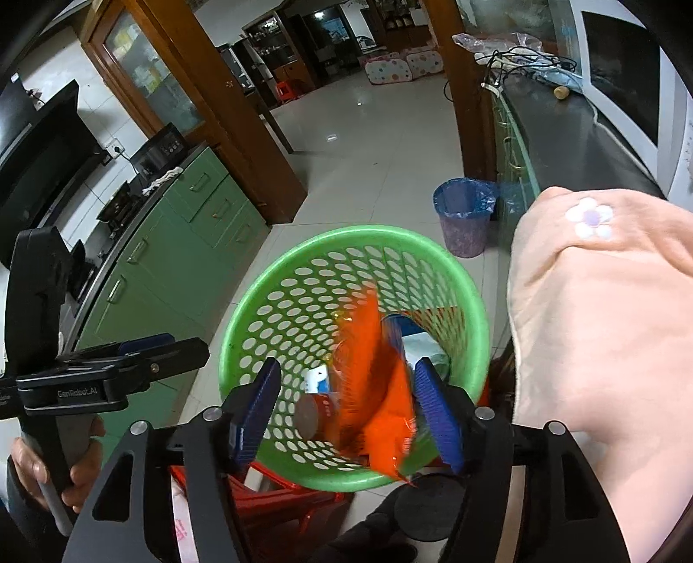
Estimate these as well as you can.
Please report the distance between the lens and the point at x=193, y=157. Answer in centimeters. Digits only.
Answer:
106.3
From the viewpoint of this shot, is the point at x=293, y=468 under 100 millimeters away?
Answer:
Nope
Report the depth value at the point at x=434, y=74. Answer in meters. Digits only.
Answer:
2.646
